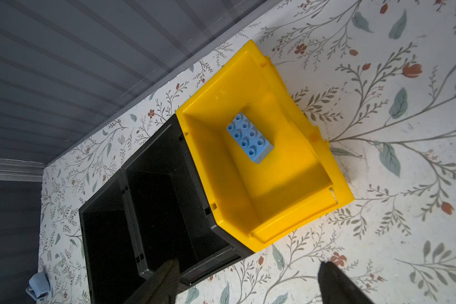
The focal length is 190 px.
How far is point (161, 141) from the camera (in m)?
0.251
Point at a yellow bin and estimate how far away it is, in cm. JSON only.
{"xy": [267, 197], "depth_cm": 24.6}
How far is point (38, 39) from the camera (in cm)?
28.7
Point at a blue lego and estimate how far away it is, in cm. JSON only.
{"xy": [252, 141], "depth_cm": 24.5}
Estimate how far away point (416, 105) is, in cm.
19.1
